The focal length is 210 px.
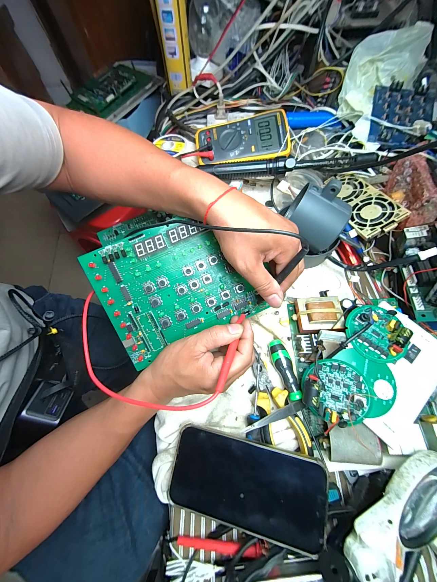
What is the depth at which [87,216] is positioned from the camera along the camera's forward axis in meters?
0.580

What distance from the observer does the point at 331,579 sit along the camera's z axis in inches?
7.16

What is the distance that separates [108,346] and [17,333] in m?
0.159

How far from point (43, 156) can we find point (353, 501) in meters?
0.489

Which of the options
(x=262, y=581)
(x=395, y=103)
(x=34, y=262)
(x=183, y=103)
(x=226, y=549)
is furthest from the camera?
(x=34, y=262)

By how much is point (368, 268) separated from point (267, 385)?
0.221 metres

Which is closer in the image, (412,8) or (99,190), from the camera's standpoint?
(99,190)

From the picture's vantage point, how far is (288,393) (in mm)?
271

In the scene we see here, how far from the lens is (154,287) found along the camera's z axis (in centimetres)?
27.1

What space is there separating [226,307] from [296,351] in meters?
0.122

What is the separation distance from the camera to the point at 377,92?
391 millimetres

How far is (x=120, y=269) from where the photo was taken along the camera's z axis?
0.263 m

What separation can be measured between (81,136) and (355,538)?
1.566ft

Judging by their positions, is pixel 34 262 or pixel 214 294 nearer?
pixel 214 294

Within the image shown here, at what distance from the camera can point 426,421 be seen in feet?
0.807

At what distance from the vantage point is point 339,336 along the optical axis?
0.272 m

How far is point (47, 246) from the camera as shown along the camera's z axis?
1203mm

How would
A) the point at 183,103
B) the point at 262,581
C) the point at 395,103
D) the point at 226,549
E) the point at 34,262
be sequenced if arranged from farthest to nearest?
the point at 34,262
the point at 183,103
the point at 395,103
the point at 226,549
the point at 262,581

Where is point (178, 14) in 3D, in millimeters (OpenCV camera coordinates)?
(-80, -557, 425)

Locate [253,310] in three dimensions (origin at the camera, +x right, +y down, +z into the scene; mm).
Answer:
(49, 27, 294)

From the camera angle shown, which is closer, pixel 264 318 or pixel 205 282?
pixel 205 282

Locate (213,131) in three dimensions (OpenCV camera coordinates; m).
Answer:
(-0.010, -0.312, 0.412)

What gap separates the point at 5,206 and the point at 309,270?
1698 mm
